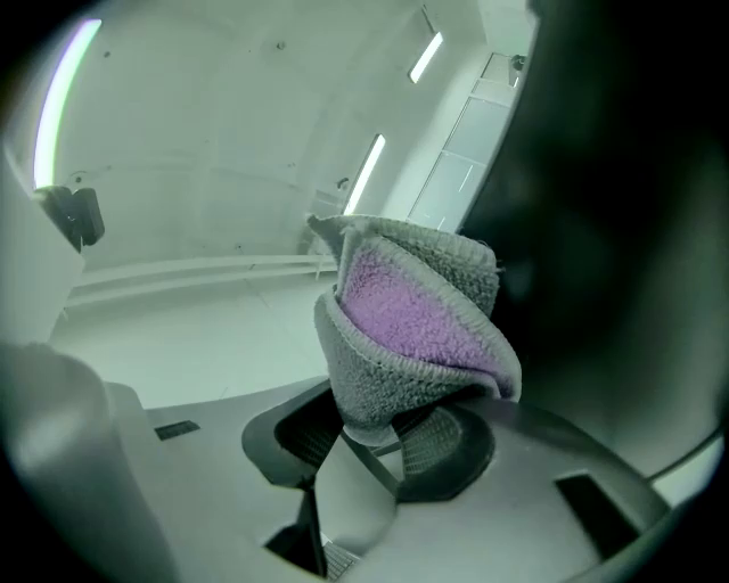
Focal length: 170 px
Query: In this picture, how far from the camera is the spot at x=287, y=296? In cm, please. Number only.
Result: 214
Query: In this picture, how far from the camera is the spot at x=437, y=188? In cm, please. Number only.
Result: 225
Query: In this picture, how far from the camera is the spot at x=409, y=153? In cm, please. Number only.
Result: 236
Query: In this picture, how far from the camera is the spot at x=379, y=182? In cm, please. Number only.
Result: 276
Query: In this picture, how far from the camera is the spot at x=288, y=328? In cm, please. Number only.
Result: 173
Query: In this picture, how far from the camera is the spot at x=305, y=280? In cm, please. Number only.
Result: 264
